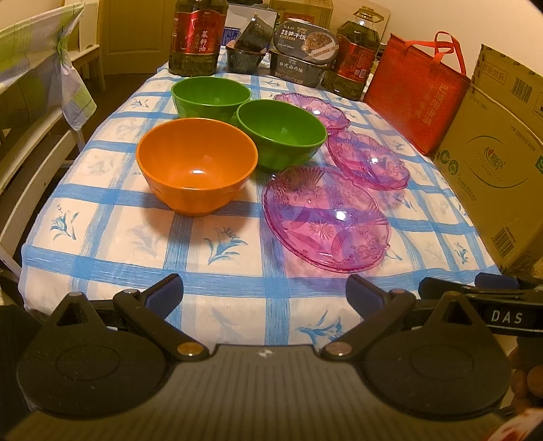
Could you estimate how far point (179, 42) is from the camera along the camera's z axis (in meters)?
0.576

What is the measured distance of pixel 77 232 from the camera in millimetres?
259

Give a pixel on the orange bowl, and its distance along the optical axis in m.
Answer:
(197, 166), 0.353 m

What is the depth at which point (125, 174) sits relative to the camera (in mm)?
340

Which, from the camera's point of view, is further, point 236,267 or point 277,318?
point 236,267

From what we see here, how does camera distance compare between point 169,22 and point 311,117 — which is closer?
point 311,117

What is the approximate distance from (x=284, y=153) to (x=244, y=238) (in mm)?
134

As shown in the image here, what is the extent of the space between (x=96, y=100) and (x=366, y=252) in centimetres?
191.8

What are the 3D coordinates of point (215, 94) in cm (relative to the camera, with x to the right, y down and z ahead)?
(-10.3, -25.0, 47.9)

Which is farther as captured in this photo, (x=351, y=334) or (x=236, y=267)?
(x=236, y=267)

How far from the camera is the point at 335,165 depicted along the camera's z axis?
16.44 inches

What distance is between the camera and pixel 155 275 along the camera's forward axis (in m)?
0.255

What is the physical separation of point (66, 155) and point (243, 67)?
28.80 inches

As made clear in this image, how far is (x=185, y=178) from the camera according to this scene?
343mm

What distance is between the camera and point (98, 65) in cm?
126.8

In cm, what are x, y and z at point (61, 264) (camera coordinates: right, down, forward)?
(-24.3, 5.9, 22.6)

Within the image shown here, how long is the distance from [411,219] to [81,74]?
2.562 meters

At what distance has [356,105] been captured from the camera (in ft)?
2.463
